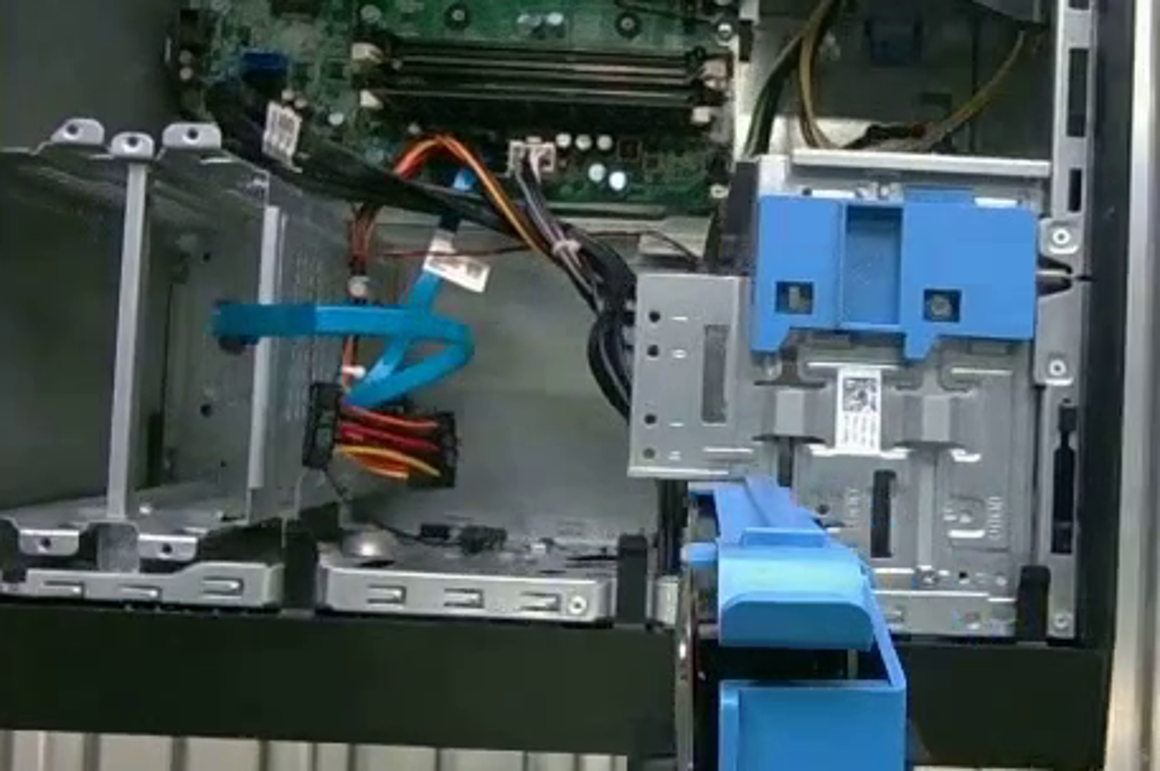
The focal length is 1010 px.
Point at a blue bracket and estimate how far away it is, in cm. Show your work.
Position in the image: (813, 751)
Edges: (722, 710), (904, 694)
Size in the image = √((904 − 722)² + (710 − 694)²) = 183 px
Real size ≈ 2.0 cm
Distance from the camera = focal length × real size / size in the image = 1010 × 2.0 / 183 = 11.0 cm
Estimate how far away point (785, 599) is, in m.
0.112
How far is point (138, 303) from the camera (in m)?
0.301
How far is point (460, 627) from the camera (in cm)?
28.2
